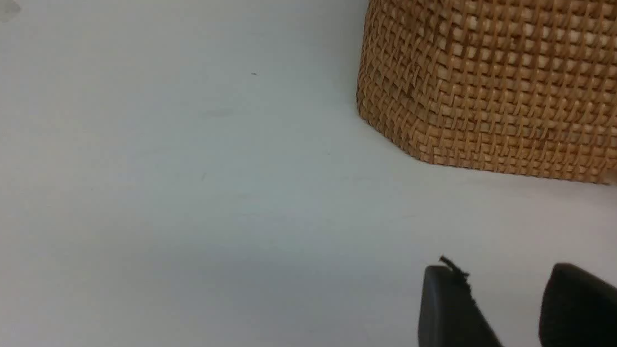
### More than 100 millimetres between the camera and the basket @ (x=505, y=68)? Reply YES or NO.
YES

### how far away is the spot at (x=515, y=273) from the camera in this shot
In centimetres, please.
Approximately 25.4 centimetres

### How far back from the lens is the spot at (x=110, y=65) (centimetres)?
Approximately 35.4 centimetres

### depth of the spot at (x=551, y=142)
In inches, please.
Approximately 11.2 inches

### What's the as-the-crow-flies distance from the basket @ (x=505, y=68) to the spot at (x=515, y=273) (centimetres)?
Approximately 10.4 centimetres

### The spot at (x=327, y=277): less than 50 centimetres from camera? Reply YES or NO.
YES

